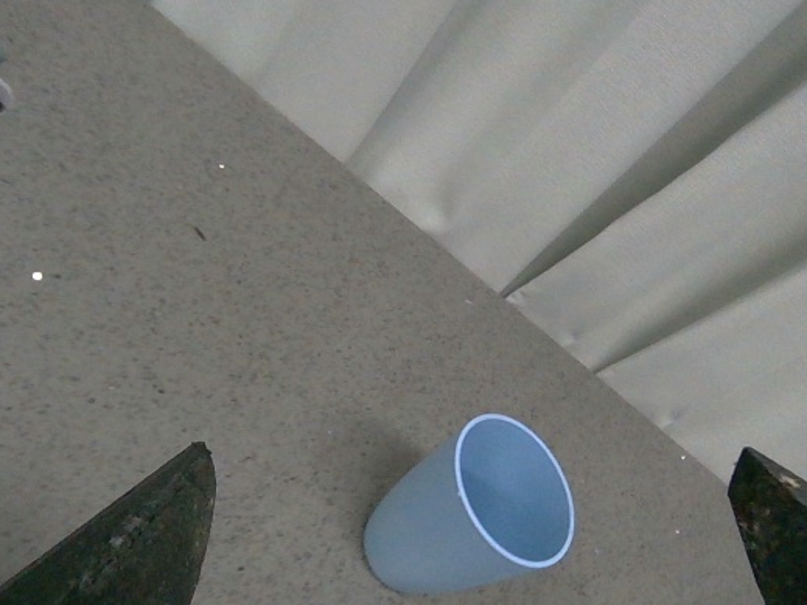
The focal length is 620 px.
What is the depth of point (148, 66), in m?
0.473
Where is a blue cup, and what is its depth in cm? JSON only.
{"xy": [468, 534], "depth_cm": 28.3}
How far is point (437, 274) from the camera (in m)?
0.556
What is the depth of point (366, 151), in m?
0.556
